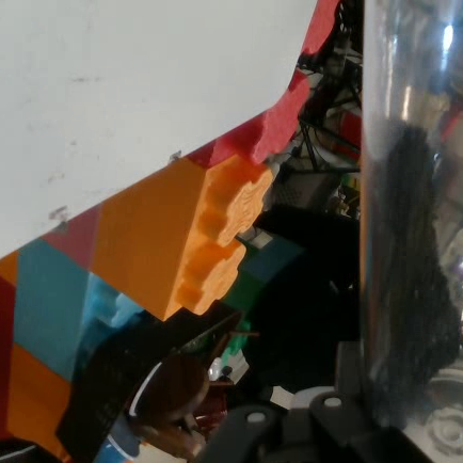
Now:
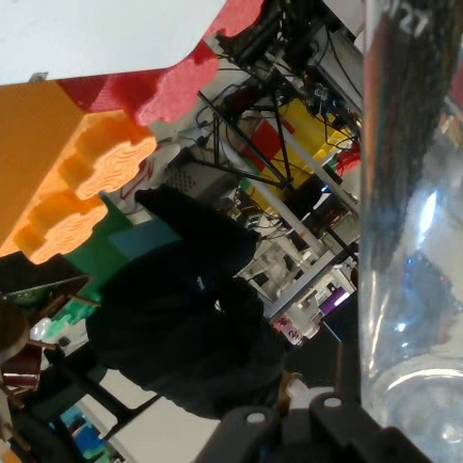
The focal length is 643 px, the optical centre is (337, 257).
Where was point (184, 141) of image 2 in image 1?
[280, 157]
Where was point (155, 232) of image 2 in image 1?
[279, 250]
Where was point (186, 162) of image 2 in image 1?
[287, 176]
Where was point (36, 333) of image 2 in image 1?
[212, 373]
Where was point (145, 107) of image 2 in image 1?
[257, 146]
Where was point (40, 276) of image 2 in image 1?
[203, 324]
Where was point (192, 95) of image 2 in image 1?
[293, 120]
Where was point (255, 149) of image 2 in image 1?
[347, 142]
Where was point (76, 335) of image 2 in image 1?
[234, 362]
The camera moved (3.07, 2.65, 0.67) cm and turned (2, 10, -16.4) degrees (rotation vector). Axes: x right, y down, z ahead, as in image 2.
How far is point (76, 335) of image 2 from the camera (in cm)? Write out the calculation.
Same point in image 1: (234, 362)
Lens distortion: small
With the camera's turn undone = (234, 362) rotated by (-2, -10, 16.4) degrees = (84, 339)
Disparity in x = 84 - 76 = 8 px, too small to triangulate
Depth ≈ 324.3 cm
